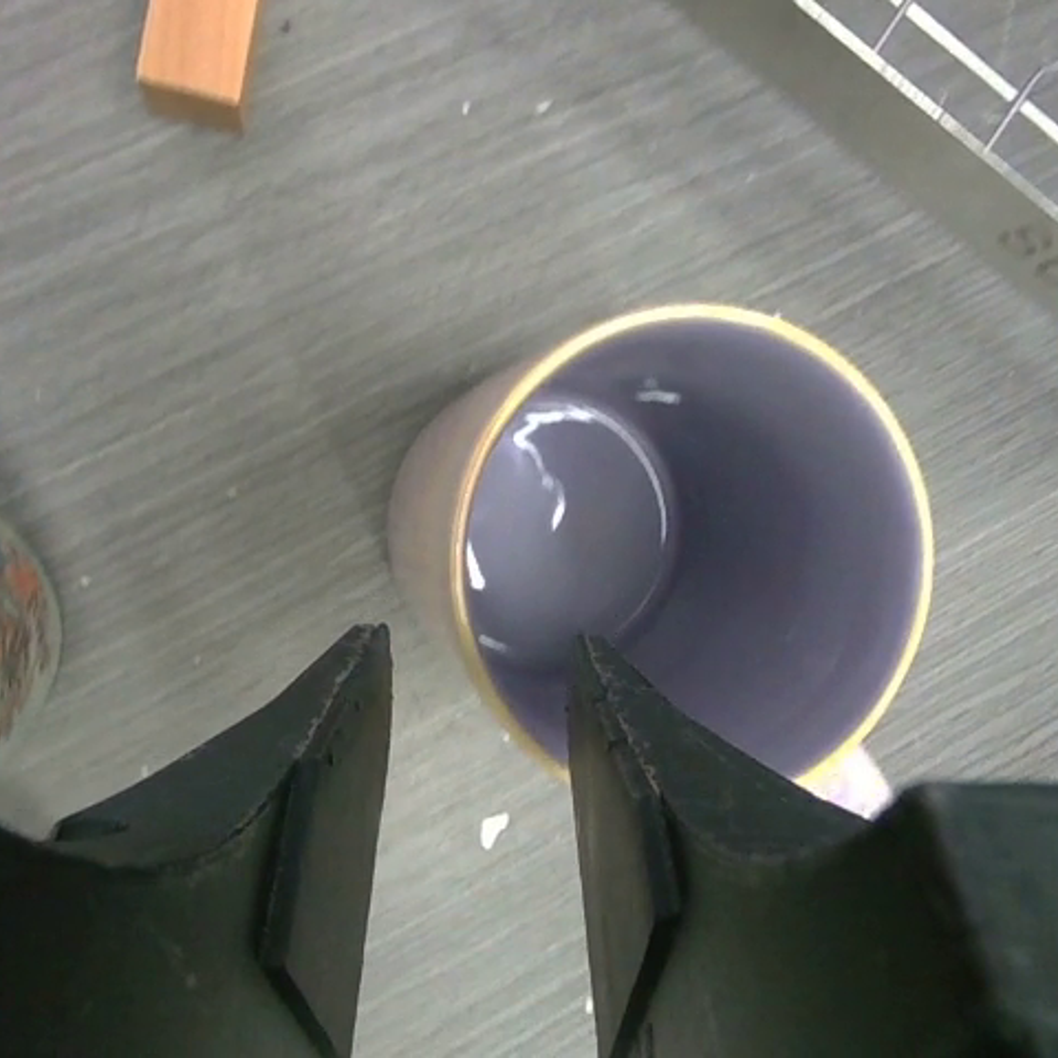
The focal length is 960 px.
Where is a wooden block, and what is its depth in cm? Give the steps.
Pixel: (197, 89)
Edges: (142, 50), (248, 66)
Span in pixels = sqrt((248 - 142)^2 + (66 - 50)^2) = 107 px
Actual span ≈ 2.5 cm
Distance = focal length * actual span / span in pixels = 960 * 2.5 / 107 = 22.4 cm
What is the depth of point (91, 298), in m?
0.246
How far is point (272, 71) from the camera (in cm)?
25.1
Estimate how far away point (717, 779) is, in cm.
8.6
